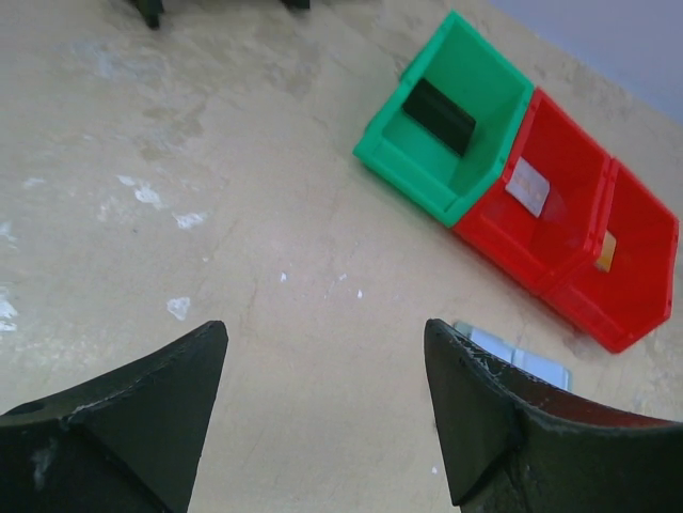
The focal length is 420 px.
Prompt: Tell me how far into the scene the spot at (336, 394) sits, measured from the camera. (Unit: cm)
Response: 34.0 cm

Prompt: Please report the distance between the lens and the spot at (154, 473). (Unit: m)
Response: 0.090 m

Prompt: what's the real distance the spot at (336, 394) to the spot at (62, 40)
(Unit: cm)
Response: 35.9 cm

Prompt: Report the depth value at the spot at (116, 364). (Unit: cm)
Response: 28.2 cm

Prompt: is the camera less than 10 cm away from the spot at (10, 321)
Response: no

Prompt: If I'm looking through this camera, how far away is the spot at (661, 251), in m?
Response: 0.474 m

